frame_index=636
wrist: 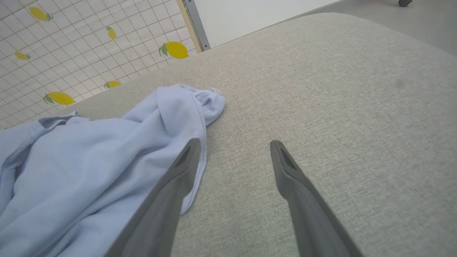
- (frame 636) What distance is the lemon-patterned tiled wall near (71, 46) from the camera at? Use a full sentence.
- In camera coordinates, the lemon-patterned tiled wall near (71, 46) has a depth of 621 mm.
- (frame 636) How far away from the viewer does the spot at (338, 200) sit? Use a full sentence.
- The spot at (338, 200) sits 123 mm from the camera.
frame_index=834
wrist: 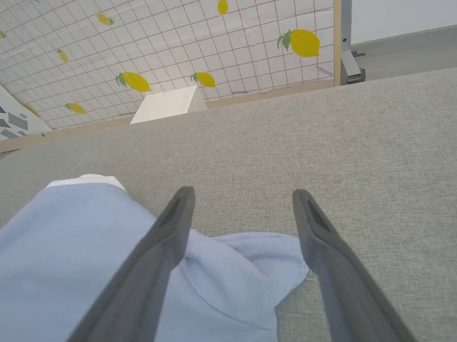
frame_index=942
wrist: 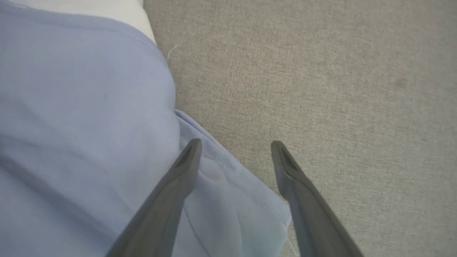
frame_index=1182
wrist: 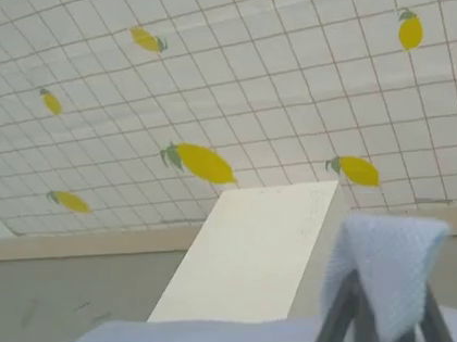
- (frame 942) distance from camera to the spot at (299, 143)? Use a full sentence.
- The image puts the spot at (299, 143) at a depth of 139 mm.
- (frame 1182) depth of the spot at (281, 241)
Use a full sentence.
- As far as I can tell, the spot at (281, 241) is 723 mm from the camera.
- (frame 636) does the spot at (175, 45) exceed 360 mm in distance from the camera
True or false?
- true
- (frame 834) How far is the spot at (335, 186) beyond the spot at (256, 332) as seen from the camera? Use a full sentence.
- Compared with the spot at (256, 332), the spot at (335, 186) is farther from the lens by 51 mm.
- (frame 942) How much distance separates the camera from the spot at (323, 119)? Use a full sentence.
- The spot at (323, 119) has a depth from the camera of 142 mm.
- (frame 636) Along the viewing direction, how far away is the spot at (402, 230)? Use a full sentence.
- The spot at (402, 230) has a depth from the camera of 104 mm.
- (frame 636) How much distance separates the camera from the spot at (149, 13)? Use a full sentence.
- Measured from the camera, the spot at (149, 13) is 613 mm away.
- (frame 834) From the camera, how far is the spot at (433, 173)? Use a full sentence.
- Relative to the camera, the spot at (433, 173) sits at a depth of 187 mm.
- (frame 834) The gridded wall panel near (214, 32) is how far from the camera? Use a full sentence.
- The gridded wall panel near (214, 32) is at a depth of 672 mm.
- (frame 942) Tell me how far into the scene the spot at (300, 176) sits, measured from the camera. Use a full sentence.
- The depth of the spot at (300, 176) is 82 mm.
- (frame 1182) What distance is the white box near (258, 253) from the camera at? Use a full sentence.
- The white box near (258, 253) is at a depth of 727 mm.
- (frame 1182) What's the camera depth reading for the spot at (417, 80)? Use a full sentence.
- The z-distance from the camera to the spot at (417, 80) is 619 mm.
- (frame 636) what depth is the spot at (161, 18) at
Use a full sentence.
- Looking through the camera, the spot at (161, 18) is about 633 mm away.
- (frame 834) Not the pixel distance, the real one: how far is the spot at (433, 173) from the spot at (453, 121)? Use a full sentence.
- The distance separating the spot at (433, 173) and the spot at (453, 121) is roughly 67 mm.
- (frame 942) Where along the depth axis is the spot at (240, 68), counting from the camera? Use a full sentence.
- Measured from the camera, the spot at (240, 68) is 139 mm away.
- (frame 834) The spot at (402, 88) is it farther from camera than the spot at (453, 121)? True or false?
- true
